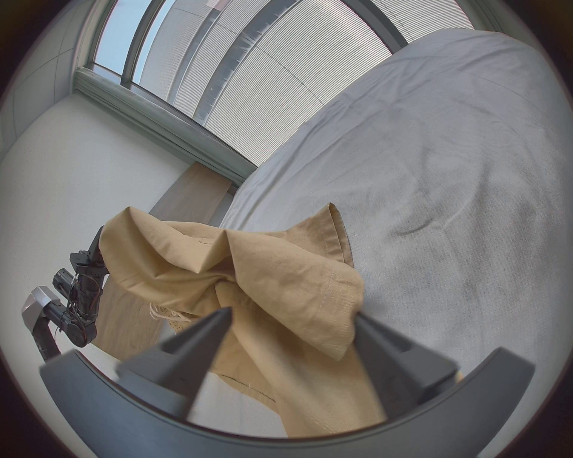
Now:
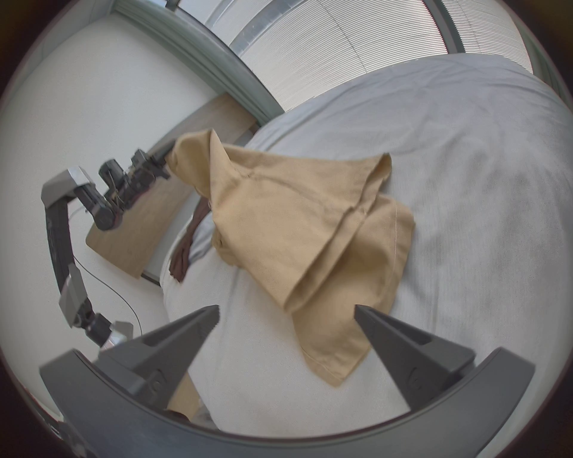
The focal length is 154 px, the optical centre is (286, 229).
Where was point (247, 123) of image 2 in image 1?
[224, 188]
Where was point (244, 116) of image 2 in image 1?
[220, 181]
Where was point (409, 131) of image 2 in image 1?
[411, 182]
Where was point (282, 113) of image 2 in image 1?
[255, 169]
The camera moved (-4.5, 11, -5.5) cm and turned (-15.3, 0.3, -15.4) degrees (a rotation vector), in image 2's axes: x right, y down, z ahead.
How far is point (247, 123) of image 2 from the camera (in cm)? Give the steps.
Match in image 1: (224, 188)
Lens distortion: too large to triangulate
Estimated depth ~ 114.9 cm
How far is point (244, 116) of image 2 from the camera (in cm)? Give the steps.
Match in image 1: (220, 181)
Lens distortion: too large to triangulate
Estimated depth ~ 113.2 cm
